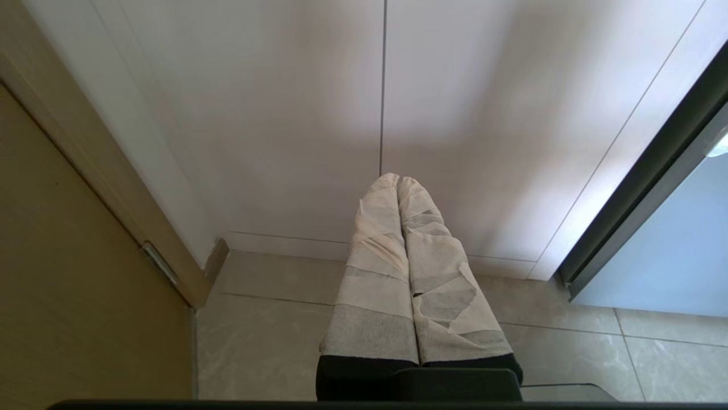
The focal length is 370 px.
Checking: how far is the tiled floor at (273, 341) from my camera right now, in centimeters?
101.8 centimeters
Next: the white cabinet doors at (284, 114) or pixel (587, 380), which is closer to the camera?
the white cabinet doors at (284, 114)
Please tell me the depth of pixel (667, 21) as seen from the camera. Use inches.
22.0 inches
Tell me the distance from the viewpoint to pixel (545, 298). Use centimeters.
110.1 centimeters
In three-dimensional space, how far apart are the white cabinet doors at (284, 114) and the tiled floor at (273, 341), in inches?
24.0 inches
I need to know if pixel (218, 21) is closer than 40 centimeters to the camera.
no
